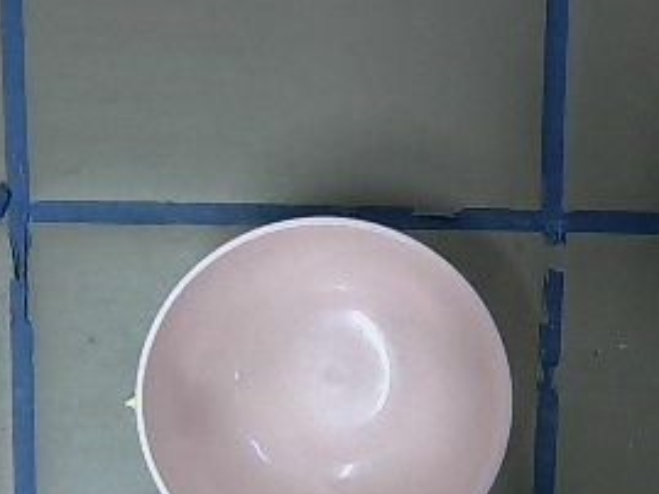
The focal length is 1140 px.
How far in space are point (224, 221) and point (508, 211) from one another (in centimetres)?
12.7

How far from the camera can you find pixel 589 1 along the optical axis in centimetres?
50.1

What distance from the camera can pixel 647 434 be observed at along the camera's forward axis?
51.0cm

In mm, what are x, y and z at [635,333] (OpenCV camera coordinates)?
(139, 39, 508)

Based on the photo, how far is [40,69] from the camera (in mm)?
514

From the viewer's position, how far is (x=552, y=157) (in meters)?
0.506

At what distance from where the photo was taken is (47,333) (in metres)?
0.521

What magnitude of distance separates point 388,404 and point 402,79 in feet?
0.474

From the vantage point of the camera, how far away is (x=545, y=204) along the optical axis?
0.507m

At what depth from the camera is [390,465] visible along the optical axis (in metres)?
0.500

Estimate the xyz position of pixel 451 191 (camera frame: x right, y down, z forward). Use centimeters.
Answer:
(5.5, -2.4, 50.9)

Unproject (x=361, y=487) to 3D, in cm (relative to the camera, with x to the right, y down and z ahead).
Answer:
(1.4, 10.8, 50.0)

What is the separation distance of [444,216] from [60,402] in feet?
0.638

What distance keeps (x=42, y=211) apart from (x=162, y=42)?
92mm

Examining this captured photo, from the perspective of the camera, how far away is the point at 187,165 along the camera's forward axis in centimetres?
51.4

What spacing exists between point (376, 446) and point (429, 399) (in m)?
0.033

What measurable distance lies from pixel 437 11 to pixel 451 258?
0.108 meters

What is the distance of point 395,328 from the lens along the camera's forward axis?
0.498 m
